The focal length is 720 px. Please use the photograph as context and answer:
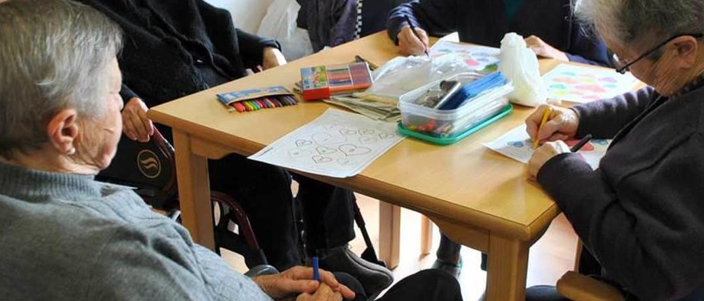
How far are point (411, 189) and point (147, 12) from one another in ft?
3.92

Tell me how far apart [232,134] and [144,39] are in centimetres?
71

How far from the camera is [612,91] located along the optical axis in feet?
5.63

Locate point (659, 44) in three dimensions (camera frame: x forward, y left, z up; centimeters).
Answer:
(115, -49, 17)

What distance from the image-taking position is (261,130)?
1481mm

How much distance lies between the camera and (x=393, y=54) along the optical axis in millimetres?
2058

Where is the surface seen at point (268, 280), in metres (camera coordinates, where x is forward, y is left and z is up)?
(1.27, 0.15, -0.23)

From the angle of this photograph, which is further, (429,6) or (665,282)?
(429,6)

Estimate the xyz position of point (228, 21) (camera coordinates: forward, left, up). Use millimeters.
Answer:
(2273, 387, 406)

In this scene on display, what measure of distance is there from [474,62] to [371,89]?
38cm

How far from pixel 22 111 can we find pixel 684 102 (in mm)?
940

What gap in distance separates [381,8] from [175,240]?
2.54 metres

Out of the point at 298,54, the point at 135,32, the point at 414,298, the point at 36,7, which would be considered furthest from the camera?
the point at 298,54

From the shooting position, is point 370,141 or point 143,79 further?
point 143,79

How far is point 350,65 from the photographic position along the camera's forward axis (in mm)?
1793

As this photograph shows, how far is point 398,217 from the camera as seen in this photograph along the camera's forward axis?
2.40 metres

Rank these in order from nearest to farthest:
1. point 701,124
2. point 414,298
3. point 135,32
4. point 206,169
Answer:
point 701,124 → point 414,298 → point 206,169 → point 135,32

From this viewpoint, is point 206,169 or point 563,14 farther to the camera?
point 563,14

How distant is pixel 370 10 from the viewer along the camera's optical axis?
11.0 feet

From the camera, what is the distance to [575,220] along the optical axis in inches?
45.7

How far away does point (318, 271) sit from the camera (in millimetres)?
1278

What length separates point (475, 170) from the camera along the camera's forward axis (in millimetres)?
1293

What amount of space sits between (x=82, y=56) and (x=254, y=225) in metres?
1.14
